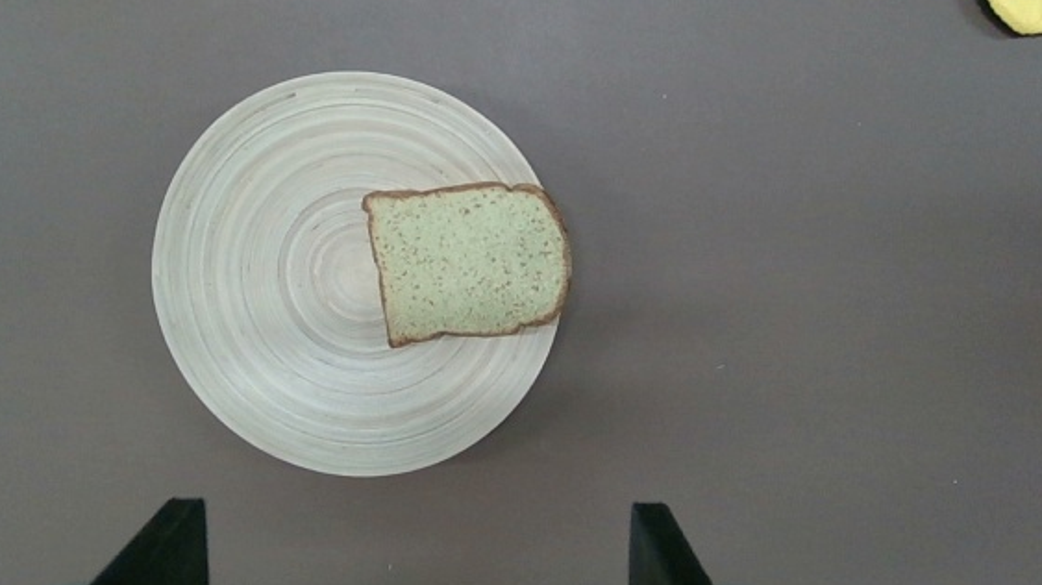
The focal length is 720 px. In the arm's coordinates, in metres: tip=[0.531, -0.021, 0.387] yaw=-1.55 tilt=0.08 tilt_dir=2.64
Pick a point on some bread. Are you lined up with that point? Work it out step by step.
Bread: pixel (471, 256)
Spot straight below the gripper: (472, 255)
Offset right in the image ≈ -0.001 m
Offset up in the image ≈ 0.000 m
Image right, in the arm's axes = (cos(yaw), sin(yaw)) = (cos(-1.55), sin(-1.55)) = (0.021, -1.000)
Image up, in the arm's axes = (-sin(yaw), cos(yaw)) = (1.000, 0.021)
Move = offset right × image right + offset up × image up = -0.001 × (0.021, -1.000) + 0.000 × (1.000, 0.021) = (0.000, 0.001) m
Target = tip + move = (0.531, -0.021) + (0.000, 0.001) = (0.531, -0.020) m
Length of the move = √(0.000² + 0.001²) = 0.001 m
Lined up (within 0.02 m)? 0.001 < 0.02, so yes
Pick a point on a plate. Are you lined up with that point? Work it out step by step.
Plate: pixel (265, 274)
Spot straight below the gripper: (472, 255)
Offset right in the image ≈ -0.159 m
Offset up in the image ≈ -0.019 m
Image right, in the arm's axes = (cos(yaw), sin(yaw)) = (cos(-1.55), sin(-1.55)) = (0.021, -1.000)
Image up, in the arm's axes = (-sin(yaw), cos(yaw)) = (1.000, 0.021)
Move = offset right × image right + offset up × image up = -0.159 × (0.021, -1.000) + (-0.019) × (1.000, 0.021) = (-0.022, 0.159) m
Target = tip + move = (0.531, -0.021) + (-0.022, 0.159) = (0.509, 0.138) m
Length of the move = √((-0.022)² + 0.159²) = 0.161 m
Lined up (within 0.02 m)? 0.161 ≥ 0.02, so no
